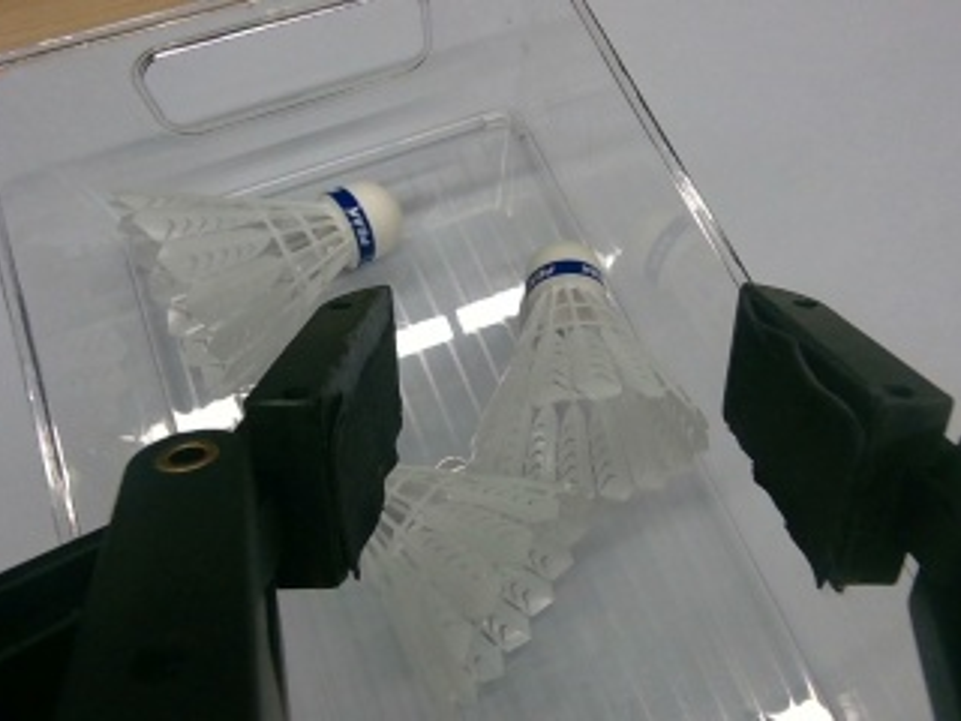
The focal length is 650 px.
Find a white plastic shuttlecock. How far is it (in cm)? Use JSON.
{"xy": [593, 428], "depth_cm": 20.8}
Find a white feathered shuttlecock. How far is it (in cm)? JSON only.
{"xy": [463, 563], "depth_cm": 14.4}
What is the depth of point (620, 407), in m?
0.21
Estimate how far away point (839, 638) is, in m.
0.20
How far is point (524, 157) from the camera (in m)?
0.25
